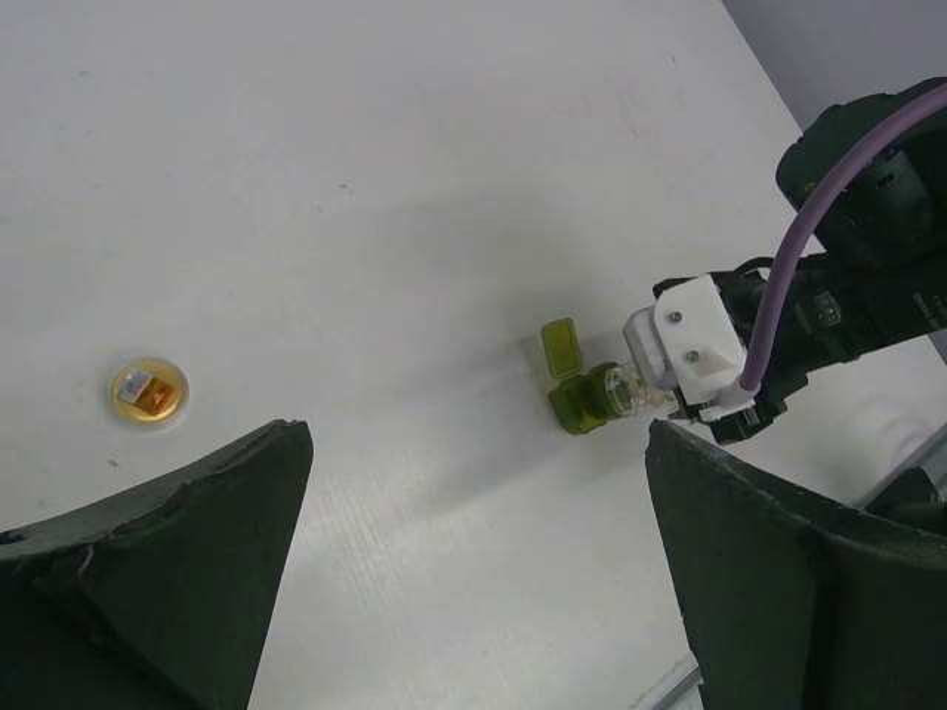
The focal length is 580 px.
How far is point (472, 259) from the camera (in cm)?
44.8
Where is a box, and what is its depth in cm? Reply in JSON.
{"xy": [574, 403], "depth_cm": 41.6}
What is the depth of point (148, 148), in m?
0.373
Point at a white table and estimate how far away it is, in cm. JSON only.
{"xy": [372, 178], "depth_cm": 43.5}
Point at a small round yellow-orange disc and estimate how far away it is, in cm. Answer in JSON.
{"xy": [148, 391], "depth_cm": 31.8}
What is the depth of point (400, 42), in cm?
49.4
